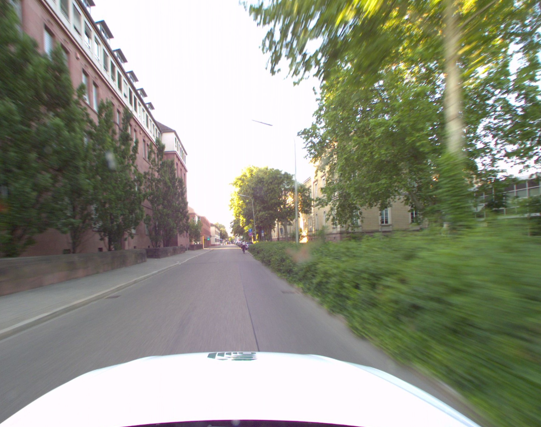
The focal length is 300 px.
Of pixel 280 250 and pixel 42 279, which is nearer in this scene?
pixel 42 279

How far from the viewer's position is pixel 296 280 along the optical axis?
10.3 m

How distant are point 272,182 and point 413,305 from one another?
26.8 meters

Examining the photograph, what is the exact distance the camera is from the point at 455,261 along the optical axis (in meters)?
4.65

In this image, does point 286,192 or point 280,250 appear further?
point 286,192

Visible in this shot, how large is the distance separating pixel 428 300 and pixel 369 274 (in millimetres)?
2303

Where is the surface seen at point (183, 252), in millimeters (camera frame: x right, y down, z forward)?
(-12314, 5404, 39814)

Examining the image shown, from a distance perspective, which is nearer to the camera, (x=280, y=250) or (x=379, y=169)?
(x=280, y=250)

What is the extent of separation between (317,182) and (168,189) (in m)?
35.9

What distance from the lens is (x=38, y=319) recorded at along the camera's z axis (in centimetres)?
555

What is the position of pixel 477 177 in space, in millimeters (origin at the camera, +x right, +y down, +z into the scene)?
(16265, -2718, 26871)

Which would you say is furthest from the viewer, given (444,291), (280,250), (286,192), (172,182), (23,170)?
(172,182)

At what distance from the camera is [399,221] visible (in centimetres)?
5349

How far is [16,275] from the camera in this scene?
8.26 m

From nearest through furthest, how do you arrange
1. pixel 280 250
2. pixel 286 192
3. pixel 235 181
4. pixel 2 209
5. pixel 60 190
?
pixel 2 209 → pixel 60 190 → pixel 280 250 → pixel 286 192 → pixel 235 181

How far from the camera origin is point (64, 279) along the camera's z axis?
10.8 metres

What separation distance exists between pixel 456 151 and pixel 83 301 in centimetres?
995

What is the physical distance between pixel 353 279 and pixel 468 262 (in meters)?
1.93

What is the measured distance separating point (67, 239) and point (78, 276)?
5.66 m

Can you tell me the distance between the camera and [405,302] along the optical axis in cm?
453

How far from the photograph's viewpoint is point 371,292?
17.9 ft

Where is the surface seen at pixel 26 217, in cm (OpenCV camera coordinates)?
(-814, 10, 883)

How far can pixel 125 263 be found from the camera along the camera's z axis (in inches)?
698
